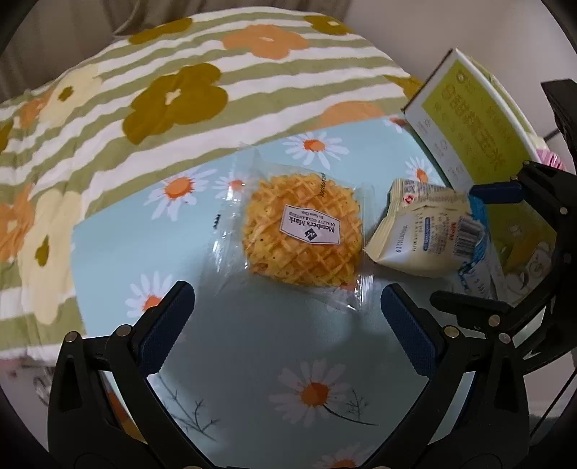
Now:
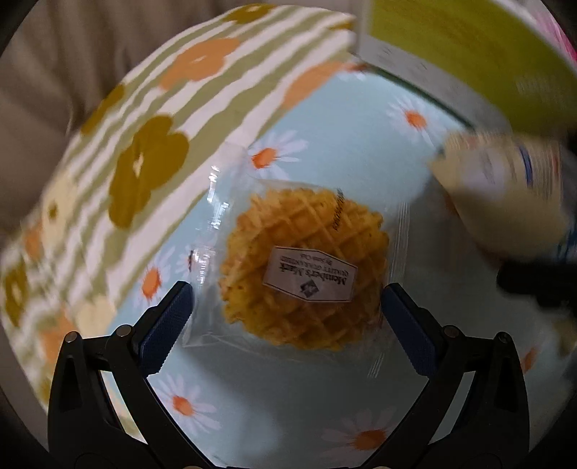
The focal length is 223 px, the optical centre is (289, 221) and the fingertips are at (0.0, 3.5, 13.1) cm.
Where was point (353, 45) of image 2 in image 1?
[405, 105]
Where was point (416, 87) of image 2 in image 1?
[433, 155]
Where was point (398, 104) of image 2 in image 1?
[415, 161]
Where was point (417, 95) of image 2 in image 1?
[430, 161]
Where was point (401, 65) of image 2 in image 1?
[431, 136]
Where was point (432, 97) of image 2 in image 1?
[440, 168]
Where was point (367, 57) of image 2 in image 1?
[410, 119]
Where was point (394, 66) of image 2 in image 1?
[425, 135]
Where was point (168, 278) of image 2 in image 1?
[201, 190]
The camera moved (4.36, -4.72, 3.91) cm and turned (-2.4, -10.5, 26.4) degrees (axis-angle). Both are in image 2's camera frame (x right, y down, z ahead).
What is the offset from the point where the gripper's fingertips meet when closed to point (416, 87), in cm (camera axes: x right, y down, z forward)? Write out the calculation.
Same point in image 1: (433, 155)
Lens distortion: too large to triangulate
Depth: about 15.1 cm
Right of the camera: about 11.6 cm
Down from the camera: about -12.2 cm
Offset = (right, down, depth) - fingertips = (11.6, -12.2, 15.1) - (0.0, 3.5, 13.1) = (11.6, -15.7, 2.0) cm
If I closed now, would that point be between the fingertips? no
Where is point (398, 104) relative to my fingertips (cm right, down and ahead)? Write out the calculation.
Same point in image 1: (415, 161)
Lens distortion: large, but it has little effect on this depth
With the camera's turn undone = (415, 161) rotated by (2.4, 10.5, -26.4) degrees = (427, 76)
Parallax in x = 427 - 398 = 29 px
Pixels from centre = 427 - 289 = 138 px
Depth = (focal length * move right - pixels from centre * move ahead) / parallax = (223 * 4.36 - 138 * 3.91) / 29 = (972.28 - 539.58) / 29 = 432.7 / 29 = 14.9 cm
Right of the camera: about 9.0 cm
Down from the camera: about -9.6 cm
Offset = (right, down, depth) - fingertips = (9.0, -9.6, 14.9) - (0.0, 3.5, 13.1) = (9.0, -13.1, 1.8) cm
If I closed now, would that point be between the fingertips? no
